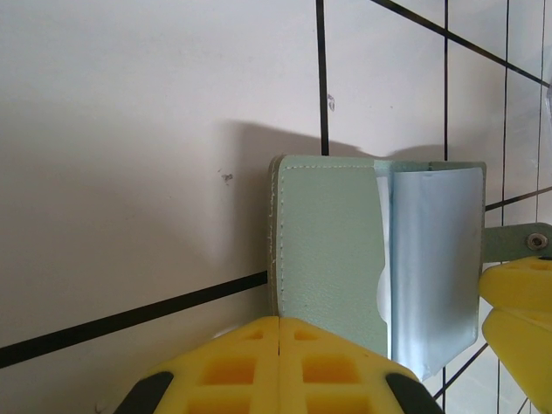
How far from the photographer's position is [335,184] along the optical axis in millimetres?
109

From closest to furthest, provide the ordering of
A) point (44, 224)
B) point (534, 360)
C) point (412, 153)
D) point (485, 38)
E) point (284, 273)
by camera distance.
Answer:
1. point (44, 224)
2. point (284, 273)
3. point (534, 360)
4. point (412, 153)
5. point (485, 38)

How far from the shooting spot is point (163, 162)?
3.32 inches

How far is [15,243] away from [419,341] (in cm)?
14.8

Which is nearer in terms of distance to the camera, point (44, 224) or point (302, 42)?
point (44, 224)

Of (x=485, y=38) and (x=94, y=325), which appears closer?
(x=94, y=325)

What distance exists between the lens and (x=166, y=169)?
0.085 metres

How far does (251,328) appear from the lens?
82 mm

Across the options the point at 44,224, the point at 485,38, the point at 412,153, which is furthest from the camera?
the point at 485,38

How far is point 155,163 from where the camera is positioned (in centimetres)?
8.3

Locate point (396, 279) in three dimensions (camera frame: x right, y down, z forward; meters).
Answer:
(0.049, 0.030, 0.141)

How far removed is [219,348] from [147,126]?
53 millimetres

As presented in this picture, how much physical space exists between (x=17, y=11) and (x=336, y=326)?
11.2 cm

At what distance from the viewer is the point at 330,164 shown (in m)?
0.107

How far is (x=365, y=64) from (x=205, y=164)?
8.3 centimetres

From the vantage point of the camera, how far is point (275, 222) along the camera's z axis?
0.093m

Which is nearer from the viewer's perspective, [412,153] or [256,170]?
[256,170]

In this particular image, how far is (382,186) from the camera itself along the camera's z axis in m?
0.133

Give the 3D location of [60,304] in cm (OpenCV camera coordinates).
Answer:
(-4.5, 2.0, 7.1)

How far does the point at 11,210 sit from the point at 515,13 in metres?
0.329

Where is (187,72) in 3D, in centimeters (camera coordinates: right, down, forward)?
(-2.2, -3.4, 8.7)

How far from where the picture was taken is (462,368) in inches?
8.65

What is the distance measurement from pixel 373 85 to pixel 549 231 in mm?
137
